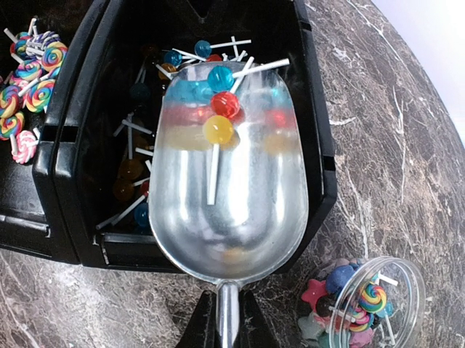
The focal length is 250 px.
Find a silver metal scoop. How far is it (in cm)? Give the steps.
Position in the image: (228, 243)
Opposite edges: (149, 204), (307, 204)
Span in pixels = 307 - 149 = 158 px
Physical span ≈ 6.3 cm
Distance from the camera = focal length · physical span / span in pixels = 250 · 6.3 / 158 = 10.0 cm
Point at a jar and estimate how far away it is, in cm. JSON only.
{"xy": [367, 302], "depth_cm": 13.7}
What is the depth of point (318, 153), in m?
0.109
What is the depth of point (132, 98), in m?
0.159
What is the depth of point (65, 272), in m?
0.134
